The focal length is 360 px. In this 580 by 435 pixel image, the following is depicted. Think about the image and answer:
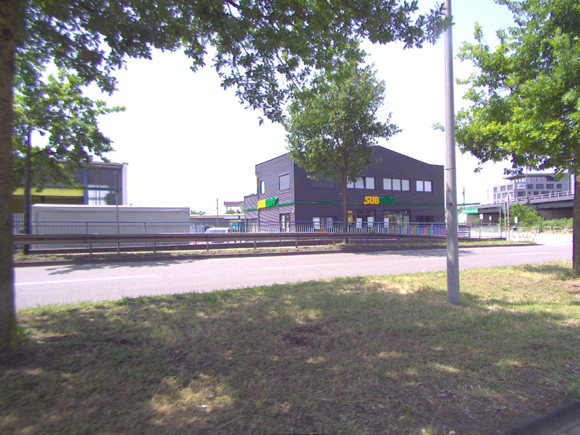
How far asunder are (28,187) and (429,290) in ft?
85.4

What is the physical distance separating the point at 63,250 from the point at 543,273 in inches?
558

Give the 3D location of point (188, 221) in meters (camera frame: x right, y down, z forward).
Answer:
(-4.70, 0.18, 16.88)

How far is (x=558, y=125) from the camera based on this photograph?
7.11 metres

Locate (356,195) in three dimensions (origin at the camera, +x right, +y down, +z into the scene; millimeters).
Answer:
(5887, -1862, 31266)

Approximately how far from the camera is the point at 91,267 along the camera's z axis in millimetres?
10077

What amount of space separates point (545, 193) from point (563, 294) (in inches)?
3459

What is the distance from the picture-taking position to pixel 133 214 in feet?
53.8

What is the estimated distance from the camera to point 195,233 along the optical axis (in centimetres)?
1389

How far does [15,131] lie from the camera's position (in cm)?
1239

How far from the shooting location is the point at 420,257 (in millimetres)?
13088

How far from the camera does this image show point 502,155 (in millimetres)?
9217

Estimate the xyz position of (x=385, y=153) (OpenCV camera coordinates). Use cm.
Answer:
(900, -576, 3298)

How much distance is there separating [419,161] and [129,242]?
93.3ft

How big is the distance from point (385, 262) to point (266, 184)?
21400 mm

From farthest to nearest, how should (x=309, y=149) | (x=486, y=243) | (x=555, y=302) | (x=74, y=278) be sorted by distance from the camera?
(x=486, y=243), (x=309, y=149), (x=74, y=278), (x=555, y=302)

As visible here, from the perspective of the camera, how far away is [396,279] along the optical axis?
24.6 feet

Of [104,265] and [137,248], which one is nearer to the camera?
[104,265]

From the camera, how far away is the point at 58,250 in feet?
38.2

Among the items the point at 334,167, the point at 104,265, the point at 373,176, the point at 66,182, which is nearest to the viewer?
the point at 104,265

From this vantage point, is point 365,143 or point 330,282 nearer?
point 330,282

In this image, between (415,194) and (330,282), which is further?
(415,194)

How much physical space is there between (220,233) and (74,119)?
19.7ft
